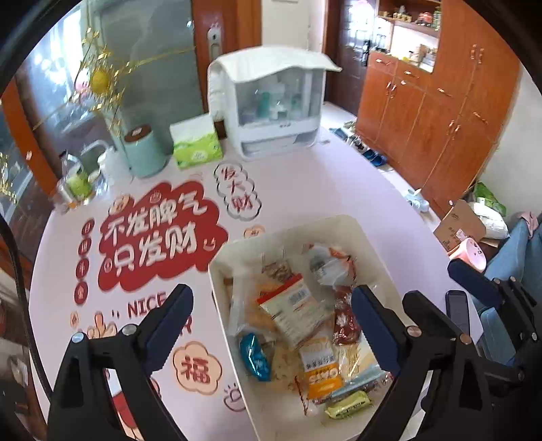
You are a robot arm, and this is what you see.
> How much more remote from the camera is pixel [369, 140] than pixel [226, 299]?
158cm.
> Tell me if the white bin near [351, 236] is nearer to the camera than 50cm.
Yes.
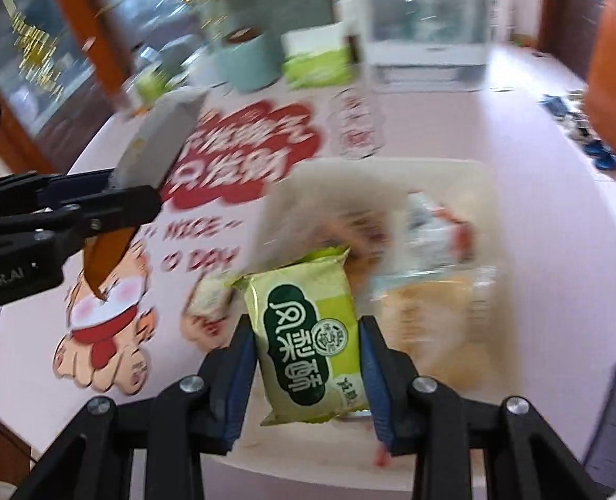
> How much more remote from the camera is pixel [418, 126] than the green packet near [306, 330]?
38cm.
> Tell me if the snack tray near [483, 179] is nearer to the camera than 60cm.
Yes.
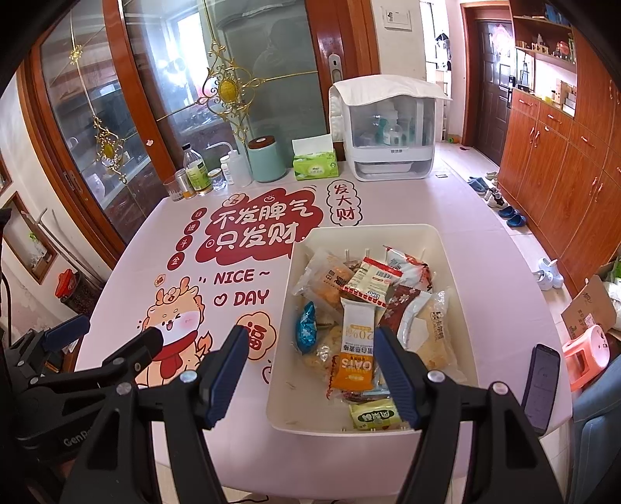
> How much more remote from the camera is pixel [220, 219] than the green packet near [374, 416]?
39cm.
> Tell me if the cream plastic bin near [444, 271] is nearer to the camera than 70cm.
Yes.
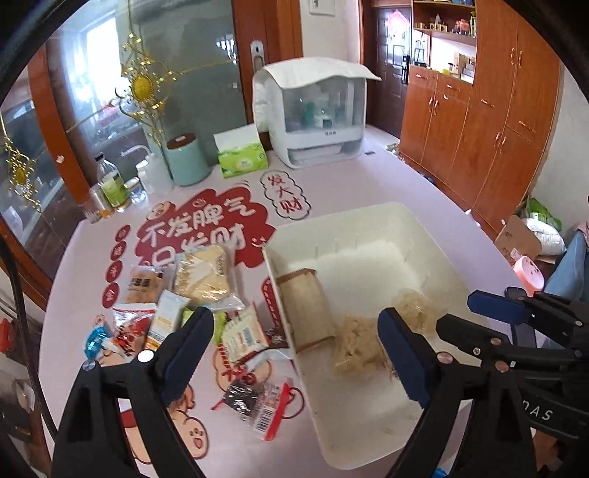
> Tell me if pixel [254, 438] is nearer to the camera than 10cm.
No.
